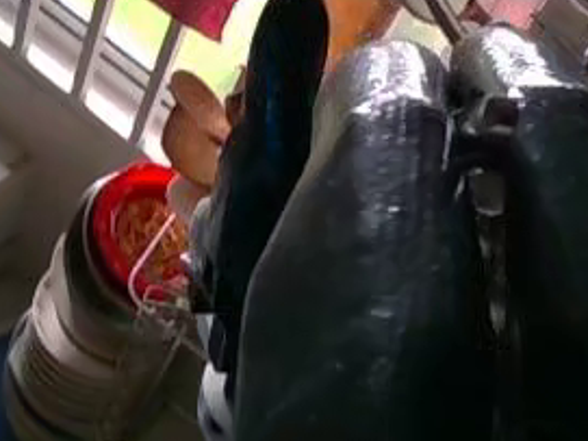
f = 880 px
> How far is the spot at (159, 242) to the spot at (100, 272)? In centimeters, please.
7.2 cm
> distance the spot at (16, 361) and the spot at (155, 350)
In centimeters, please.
20.6 cm
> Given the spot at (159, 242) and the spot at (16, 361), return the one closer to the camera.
the spot at (159, 242)
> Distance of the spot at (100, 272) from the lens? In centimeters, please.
96.7 cm
